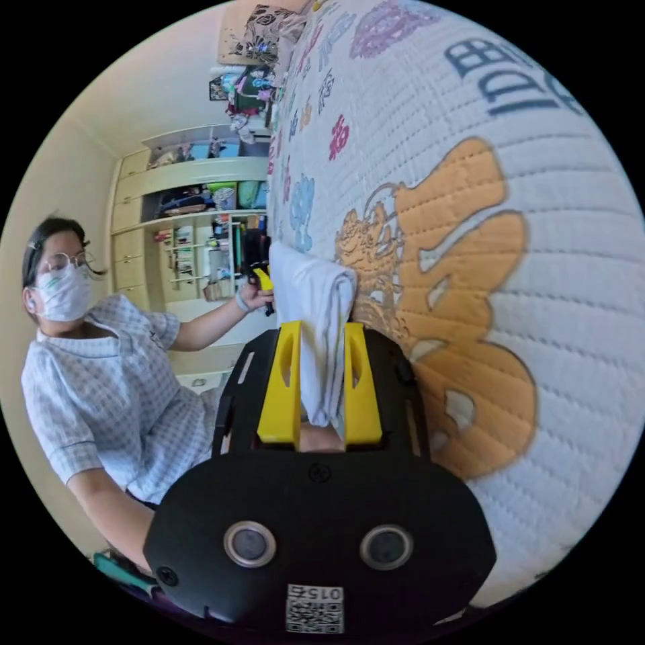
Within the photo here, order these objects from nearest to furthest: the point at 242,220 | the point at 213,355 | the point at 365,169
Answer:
the point at 365,169
the point at 242,220
the point at 213,355

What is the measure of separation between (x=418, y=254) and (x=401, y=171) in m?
0.045

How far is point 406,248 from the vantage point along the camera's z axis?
7.9cm

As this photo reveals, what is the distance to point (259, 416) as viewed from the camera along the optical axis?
0.212ft

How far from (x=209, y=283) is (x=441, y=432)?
2.795 metres

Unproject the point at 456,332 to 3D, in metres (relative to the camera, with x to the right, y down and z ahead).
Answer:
(0.049, 0.002, 0.061)

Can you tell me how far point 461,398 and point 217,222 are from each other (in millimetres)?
2831

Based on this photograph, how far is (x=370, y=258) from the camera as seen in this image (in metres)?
0.108

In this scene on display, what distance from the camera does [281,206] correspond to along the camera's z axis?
396 mm

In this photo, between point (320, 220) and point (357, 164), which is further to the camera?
point (320, 220)

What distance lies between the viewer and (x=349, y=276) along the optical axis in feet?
0.395

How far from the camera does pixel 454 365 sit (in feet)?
0.204

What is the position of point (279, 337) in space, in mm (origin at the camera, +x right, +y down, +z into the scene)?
(-25, 5, 102)

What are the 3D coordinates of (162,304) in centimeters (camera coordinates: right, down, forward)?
(-244.5, -36.9, 222.3)

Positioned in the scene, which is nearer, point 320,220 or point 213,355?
point 320,220

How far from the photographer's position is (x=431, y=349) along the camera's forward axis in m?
0.074

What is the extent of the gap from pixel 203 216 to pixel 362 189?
2672 mm

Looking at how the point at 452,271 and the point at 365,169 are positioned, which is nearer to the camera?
the point at 452,271

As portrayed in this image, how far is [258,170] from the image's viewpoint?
1.782 m

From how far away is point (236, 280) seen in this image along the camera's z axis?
7.488ft

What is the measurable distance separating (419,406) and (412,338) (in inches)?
1.24

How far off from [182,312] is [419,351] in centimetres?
328.9

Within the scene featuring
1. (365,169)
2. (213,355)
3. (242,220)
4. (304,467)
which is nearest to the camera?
(304,467)
